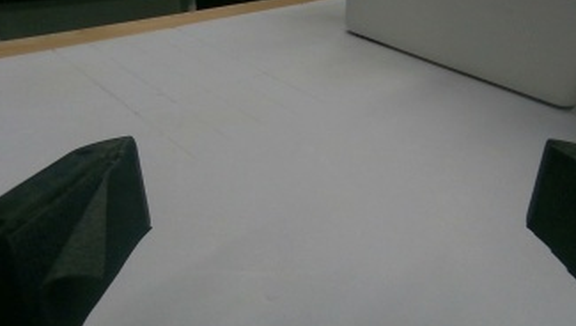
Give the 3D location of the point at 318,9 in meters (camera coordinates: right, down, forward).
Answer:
(0.043, -0.216, 0.548)

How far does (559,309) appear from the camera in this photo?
165mm

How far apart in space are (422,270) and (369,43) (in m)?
0.326

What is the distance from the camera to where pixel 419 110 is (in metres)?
0.316

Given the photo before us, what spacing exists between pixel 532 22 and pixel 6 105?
413 millimetres

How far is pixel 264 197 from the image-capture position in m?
0.220

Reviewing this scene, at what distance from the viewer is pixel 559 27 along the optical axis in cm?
29.9

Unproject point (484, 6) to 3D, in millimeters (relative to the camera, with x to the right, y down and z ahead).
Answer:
(175, -140, 333)

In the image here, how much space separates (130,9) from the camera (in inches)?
67.84

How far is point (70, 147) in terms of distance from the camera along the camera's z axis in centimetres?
25.0

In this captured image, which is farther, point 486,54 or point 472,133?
point 486,54

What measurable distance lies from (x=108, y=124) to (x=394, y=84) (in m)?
0.241

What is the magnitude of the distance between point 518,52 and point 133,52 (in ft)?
1.163

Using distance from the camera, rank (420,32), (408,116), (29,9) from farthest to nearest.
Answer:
1. (29,9)
2. (420,32)
3. (408,116)

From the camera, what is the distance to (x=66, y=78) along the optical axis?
327 mm

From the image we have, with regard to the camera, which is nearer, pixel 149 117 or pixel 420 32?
pixel 149 117

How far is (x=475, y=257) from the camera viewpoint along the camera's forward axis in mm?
189

